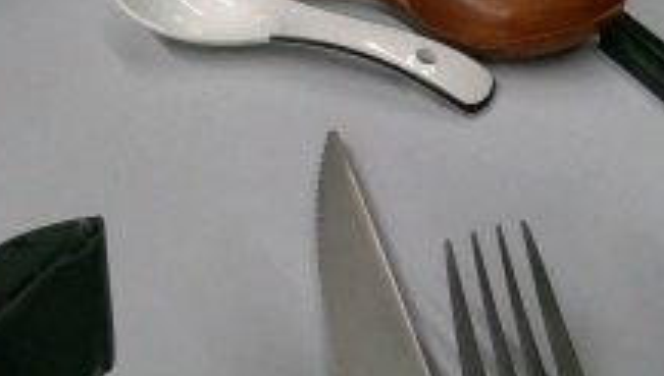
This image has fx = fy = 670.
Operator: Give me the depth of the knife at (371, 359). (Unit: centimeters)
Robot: 14.1 centimetres from the camera.
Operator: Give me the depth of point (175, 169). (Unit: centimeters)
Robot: 19.1 centimetres from the camera.
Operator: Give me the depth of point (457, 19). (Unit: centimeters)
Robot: 19.5 centimetres from the camera.
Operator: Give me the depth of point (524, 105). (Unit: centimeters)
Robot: 18.4 centimetres from the camera.
